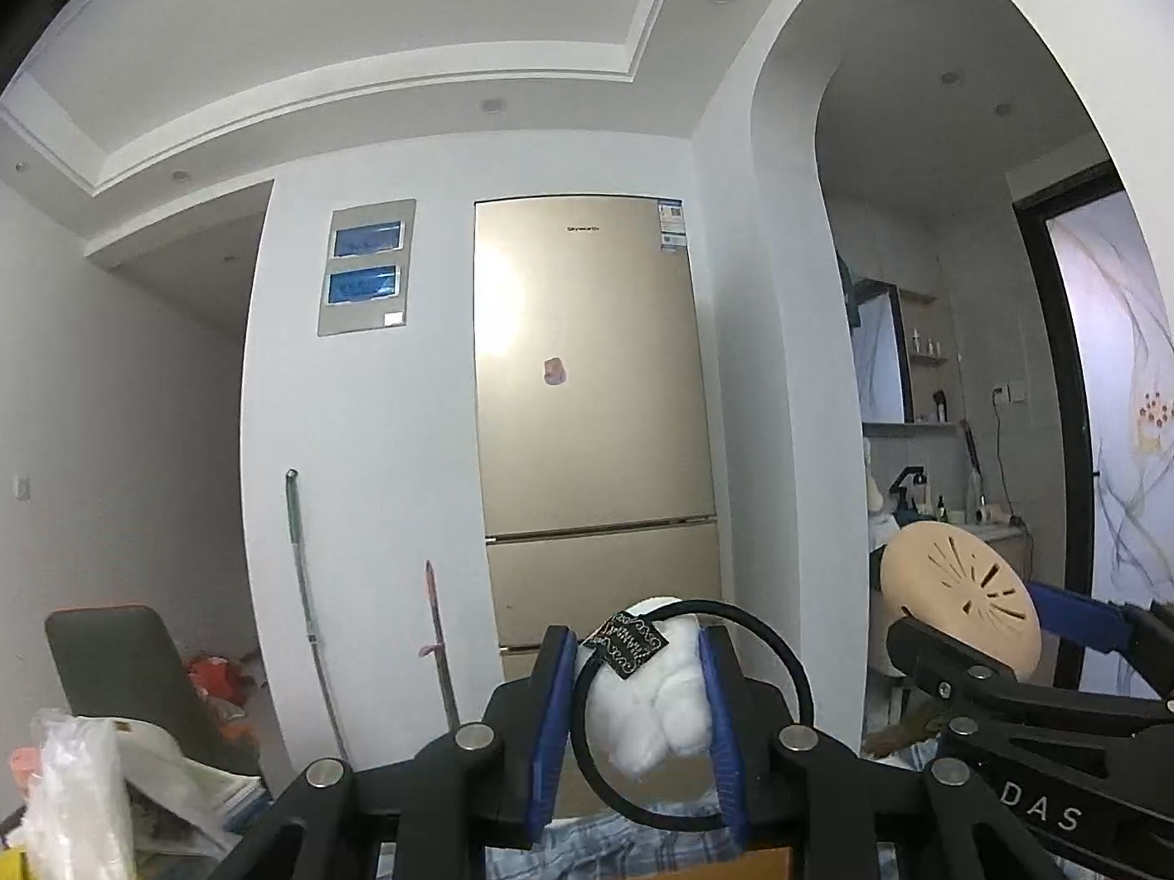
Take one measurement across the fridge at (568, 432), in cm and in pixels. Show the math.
Real size ≈ 51.4 cm
Endpoints: (477, 441), (706, 421)
Size in pixels = √((706 − 477)² + (441 − 421)²) = 230 px
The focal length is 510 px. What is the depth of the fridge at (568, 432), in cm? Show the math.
Distance = focal length × real size / size in pixels = 510 × 51.4 / 230 = 114.0 cm
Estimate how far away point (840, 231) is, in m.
1.798
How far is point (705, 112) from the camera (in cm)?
148.9
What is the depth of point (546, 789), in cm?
7.0
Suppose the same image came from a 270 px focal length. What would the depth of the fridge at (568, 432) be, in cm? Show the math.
Distance = focal length × real size / size in pixels = 270 × 51.4 / 230 = 60.3 cm
